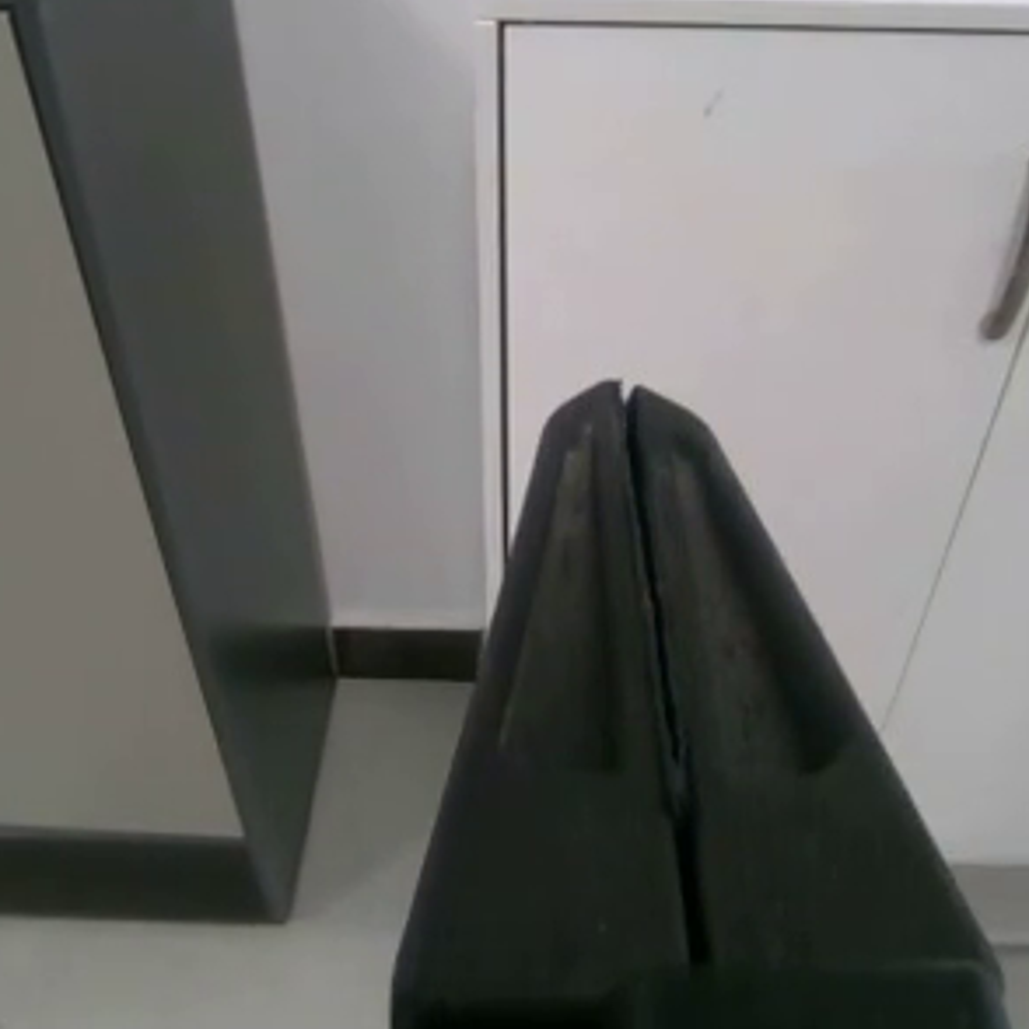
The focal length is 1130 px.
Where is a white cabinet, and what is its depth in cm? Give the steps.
Pixel: (817, 285)
Edges: (507, 369), (1001, 381)
Size in the image = sqrt((1001 - 507)^2 + (381 - 369)^2) = 494 px
Actual size ≈ 19.4 cm
Distance = focal length * actual size / size in the image = 1130 * 19.4 / 494 = 44.4 cm
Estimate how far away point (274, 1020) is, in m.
0.716
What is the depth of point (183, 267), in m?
0.518
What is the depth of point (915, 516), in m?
0.493
